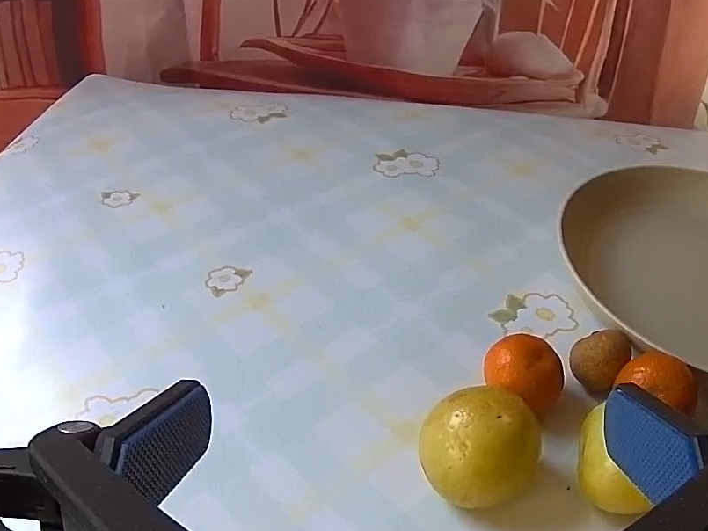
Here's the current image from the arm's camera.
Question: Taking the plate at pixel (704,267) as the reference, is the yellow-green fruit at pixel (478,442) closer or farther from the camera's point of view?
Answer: closer

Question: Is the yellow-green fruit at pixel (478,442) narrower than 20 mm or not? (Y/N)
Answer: N

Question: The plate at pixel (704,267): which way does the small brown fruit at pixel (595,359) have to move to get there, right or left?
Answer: right

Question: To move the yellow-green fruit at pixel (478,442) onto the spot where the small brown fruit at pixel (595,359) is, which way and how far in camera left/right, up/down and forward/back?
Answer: right 60 mm, then up 17 mm, then forward 61 mm

